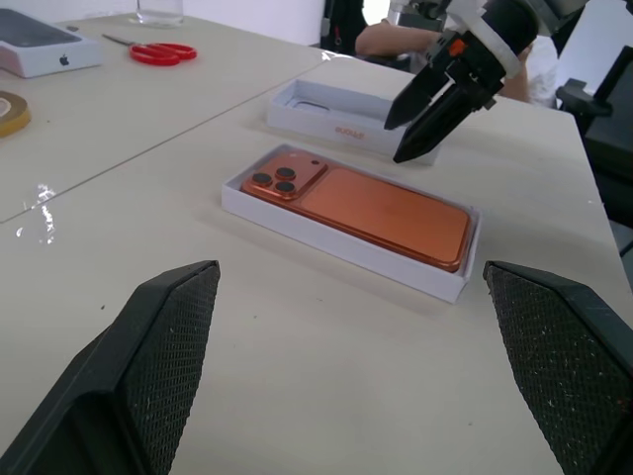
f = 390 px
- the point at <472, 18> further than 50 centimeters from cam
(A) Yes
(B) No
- B
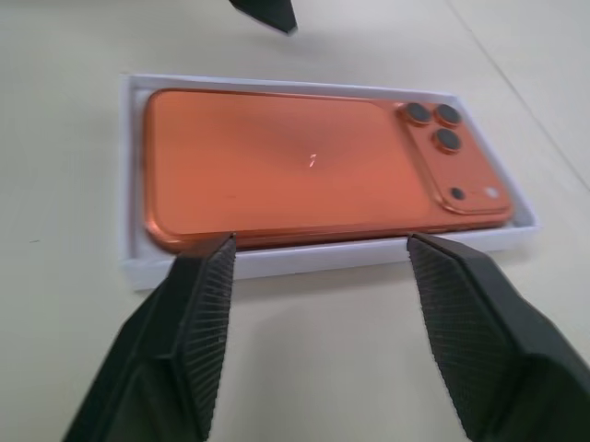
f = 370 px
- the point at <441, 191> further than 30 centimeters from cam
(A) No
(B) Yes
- A
